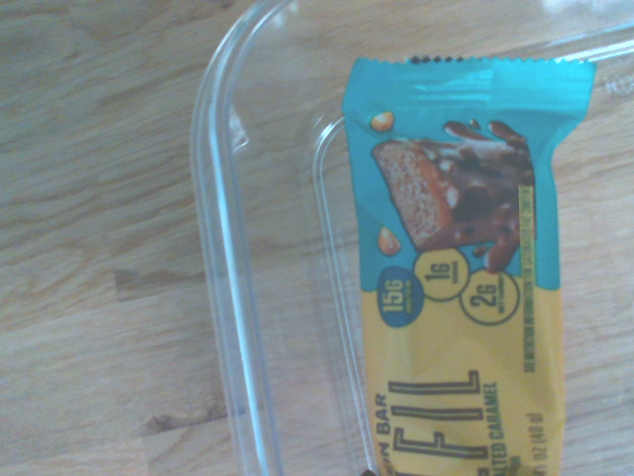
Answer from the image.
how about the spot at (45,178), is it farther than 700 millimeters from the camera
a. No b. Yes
a
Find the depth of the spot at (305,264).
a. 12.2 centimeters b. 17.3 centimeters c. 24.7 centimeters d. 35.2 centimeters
c
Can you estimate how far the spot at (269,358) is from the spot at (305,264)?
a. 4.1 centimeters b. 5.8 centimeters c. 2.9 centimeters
a
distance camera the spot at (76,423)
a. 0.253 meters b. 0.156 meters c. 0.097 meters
a
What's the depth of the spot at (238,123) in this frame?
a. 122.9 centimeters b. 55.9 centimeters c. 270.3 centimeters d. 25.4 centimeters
d
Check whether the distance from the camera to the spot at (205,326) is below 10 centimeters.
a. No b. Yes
a
